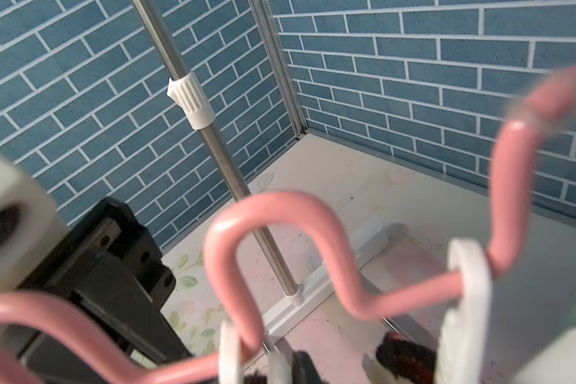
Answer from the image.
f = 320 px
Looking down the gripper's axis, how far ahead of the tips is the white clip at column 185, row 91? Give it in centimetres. 26.4 cm
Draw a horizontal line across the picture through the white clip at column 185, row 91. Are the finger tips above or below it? below
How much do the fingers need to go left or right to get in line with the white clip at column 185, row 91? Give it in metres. left 0.067 m
